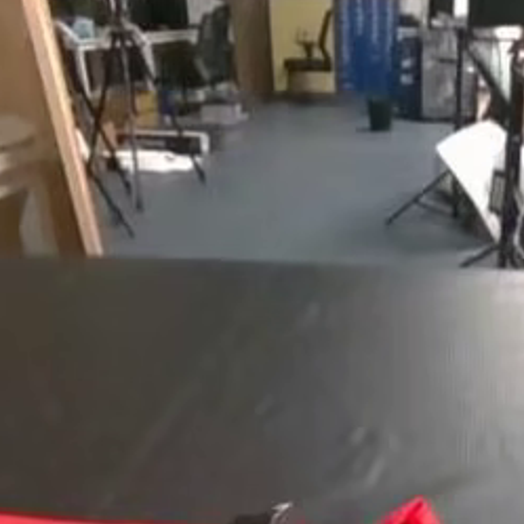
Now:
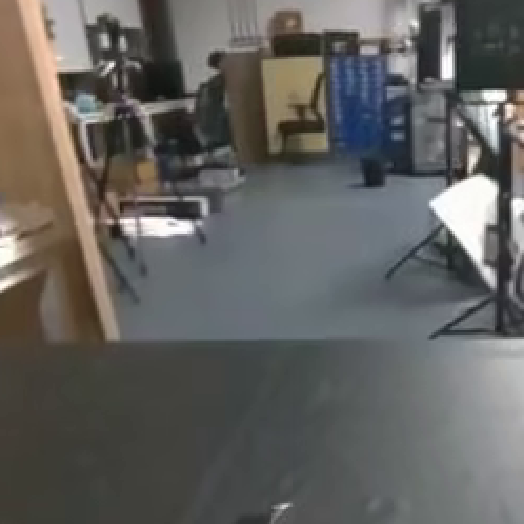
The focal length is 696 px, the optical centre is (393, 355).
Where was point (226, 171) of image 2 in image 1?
[228, 107]
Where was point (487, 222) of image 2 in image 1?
[494, 167]
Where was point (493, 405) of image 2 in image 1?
[495, 337]
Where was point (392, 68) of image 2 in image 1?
[403, 7]
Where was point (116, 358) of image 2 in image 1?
[88, 273]
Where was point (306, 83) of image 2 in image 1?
[314, 19]
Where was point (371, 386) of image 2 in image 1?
[361, 312]
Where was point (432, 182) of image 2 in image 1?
[439, 128]
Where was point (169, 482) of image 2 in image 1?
[128, 404]
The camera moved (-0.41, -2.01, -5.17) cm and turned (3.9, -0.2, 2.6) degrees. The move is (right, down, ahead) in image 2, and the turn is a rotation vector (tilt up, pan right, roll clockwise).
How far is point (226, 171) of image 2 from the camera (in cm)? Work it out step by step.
In image 1: (228, 107)
Lens distortion: small
Without the rotation = (228, 107) rotated by (-3.9, 0.2, -2.6) degrees = (224, 167)
Shift in y = 167 − 171 = -4 px, too small to triangulate
Estimated depth ≈ 617.3 cm
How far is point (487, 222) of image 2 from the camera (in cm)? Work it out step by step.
In image 1: (494, 167)
Lens distortion: small
Without the rotation = (494, 167) rotated by (-3.9, 0.2, -2.6) degrees = (487, 213)
Shift in y = 213 − 222 = -9 px, too small to triangulate
Estimated depth ≈ 337.4 cm
